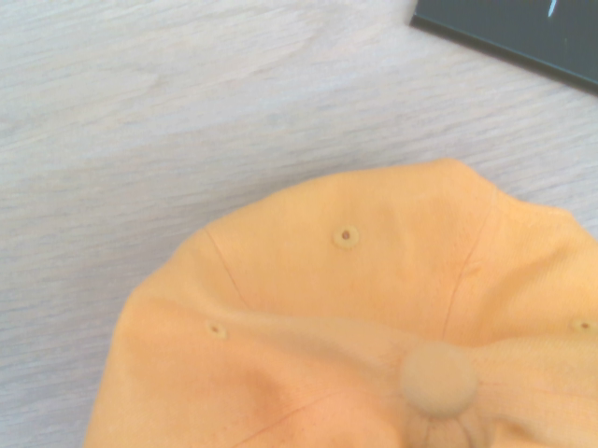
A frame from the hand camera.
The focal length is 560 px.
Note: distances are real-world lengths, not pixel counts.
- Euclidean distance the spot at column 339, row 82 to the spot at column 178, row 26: 63 millimeters
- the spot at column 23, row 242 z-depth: 202 millimeters
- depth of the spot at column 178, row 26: 211 millimeters
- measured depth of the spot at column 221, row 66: 211 millimeters
